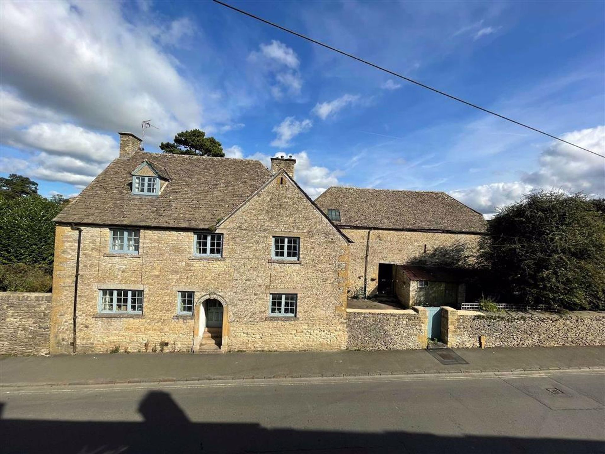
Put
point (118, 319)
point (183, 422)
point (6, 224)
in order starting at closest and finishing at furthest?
point (183, 422) < point (118, 319) < point (6, 224)

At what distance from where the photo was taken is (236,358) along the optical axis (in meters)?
12.2

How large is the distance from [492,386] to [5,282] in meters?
22.6

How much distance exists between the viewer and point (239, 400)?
9.20 m

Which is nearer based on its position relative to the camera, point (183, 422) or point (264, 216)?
point (183, 422)

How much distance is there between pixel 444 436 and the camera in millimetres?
7566

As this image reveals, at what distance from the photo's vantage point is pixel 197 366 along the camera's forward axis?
11.4 metres

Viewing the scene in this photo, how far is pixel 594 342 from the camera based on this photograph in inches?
574

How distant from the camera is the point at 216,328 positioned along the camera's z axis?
48.3ft

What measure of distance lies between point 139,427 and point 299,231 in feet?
30.1

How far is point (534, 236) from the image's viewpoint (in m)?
15.5

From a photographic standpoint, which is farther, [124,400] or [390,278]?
[390,278]

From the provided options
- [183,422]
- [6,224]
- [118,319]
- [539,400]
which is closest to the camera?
[183,422]

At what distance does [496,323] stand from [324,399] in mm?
10639

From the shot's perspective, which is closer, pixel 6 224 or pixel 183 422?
pixel 183 422

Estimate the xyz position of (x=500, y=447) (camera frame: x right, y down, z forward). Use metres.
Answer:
(5.39, 5.99, 7.23)

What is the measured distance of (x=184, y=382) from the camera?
33.8 feet

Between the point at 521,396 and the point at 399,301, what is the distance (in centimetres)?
1248

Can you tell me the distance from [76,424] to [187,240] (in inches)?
286

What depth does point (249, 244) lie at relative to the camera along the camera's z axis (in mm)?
13039

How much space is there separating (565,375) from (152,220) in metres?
20.0

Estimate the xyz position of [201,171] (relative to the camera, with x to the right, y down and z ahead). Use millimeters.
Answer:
(-6025, -3337, 15844)

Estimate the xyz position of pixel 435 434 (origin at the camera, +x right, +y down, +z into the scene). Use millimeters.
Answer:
(3827, 5970, 7652)
